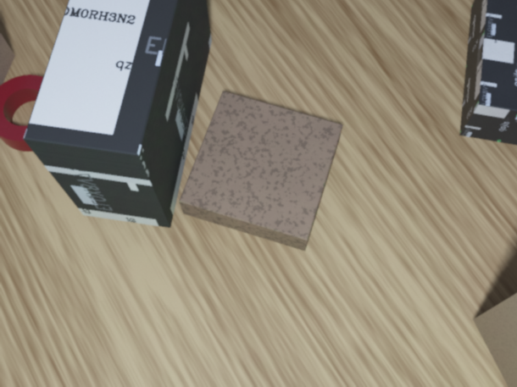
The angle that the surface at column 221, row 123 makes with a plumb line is 90 deg.
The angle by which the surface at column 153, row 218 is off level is 90 deg.
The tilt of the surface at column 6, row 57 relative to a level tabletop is 90 deg.
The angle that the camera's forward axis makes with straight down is 21 deg.
